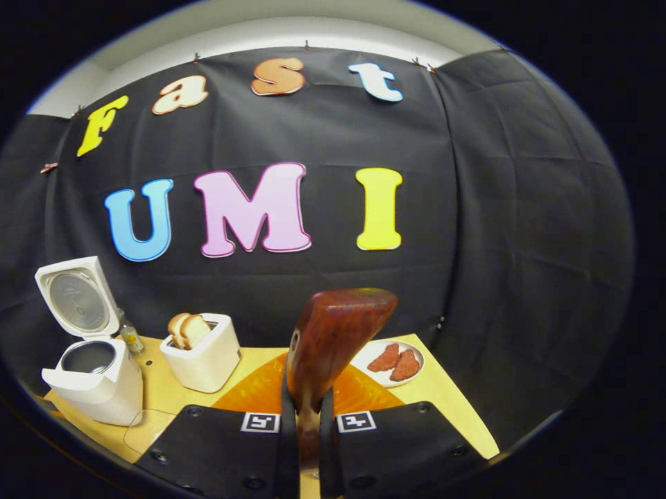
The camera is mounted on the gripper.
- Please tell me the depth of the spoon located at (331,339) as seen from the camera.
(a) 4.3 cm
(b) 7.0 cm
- b
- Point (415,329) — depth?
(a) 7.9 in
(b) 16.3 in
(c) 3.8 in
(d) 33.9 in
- d
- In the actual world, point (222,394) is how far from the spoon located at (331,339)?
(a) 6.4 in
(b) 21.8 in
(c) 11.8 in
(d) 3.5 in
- b
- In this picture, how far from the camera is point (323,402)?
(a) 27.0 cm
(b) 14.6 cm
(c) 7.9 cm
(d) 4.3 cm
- c
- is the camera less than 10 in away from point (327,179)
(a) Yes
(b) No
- b
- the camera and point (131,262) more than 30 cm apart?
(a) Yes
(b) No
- a
